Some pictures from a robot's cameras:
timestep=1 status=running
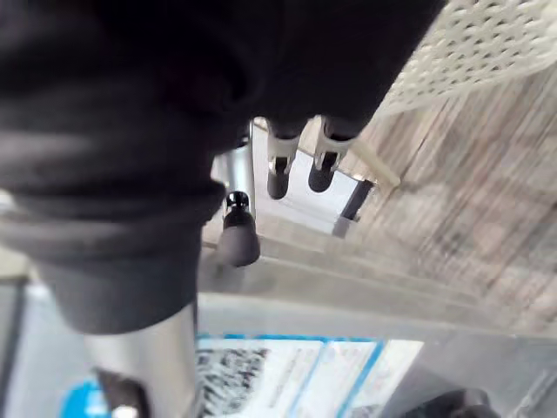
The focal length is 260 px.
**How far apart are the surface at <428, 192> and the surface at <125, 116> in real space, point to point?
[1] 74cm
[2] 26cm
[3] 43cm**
[1] 74cm

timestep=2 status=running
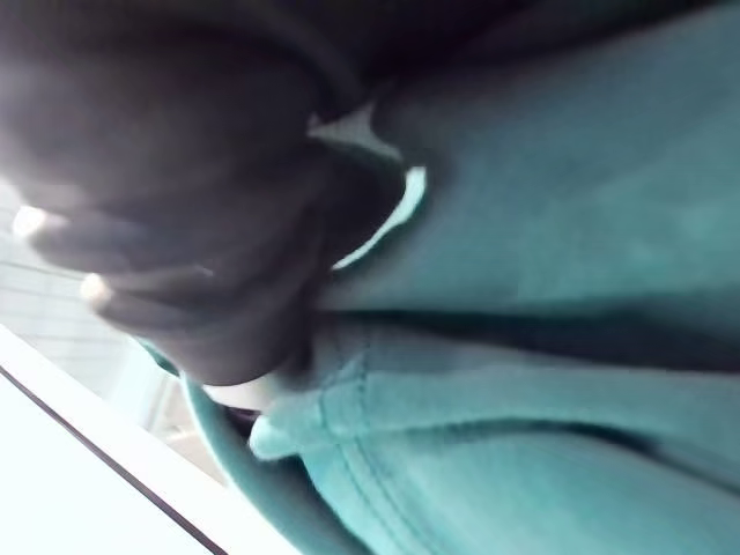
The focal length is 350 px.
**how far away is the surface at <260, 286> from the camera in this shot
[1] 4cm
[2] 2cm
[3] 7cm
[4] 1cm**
[3] 7cm

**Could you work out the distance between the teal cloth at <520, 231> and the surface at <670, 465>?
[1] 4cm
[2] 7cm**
[1] 4cm

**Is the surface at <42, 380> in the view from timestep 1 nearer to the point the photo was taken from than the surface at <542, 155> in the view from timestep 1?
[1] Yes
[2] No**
[1] Yes

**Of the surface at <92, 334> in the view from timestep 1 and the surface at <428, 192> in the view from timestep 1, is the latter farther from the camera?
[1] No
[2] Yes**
[2] Yes

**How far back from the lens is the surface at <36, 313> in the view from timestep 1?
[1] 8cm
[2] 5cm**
[1] 8cm

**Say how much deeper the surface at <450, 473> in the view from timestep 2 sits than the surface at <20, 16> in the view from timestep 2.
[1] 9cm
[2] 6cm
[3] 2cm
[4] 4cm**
[4] 4cm

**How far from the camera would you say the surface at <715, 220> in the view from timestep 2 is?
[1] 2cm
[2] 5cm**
[2] 5cm

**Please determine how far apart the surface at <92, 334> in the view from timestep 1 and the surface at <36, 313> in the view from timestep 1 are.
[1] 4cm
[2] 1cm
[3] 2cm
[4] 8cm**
[1] 4cm

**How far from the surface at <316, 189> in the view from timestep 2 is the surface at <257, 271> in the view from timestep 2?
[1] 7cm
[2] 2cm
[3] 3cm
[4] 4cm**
[2] 2cm

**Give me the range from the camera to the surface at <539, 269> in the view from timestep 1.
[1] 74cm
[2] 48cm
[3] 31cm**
[2] 48cm

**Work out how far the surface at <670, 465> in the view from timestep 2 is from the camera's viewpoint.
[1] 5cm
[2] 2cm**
[1] 5cm

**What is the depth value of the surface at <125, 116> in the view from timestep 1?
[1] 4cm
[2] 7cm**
[1] 4cm

